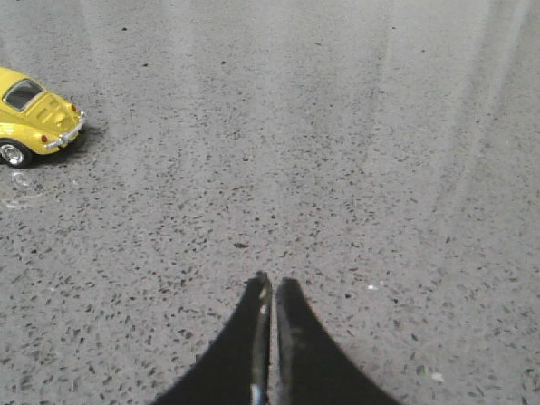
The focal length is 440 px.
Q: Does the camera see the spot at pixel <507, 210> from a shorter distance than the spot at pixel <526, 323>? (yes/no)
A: no
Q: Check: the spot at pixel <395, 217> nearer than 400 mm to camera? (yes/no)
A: yes
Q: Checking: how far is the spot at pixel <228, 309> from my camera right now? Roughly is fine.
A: 165 mm.
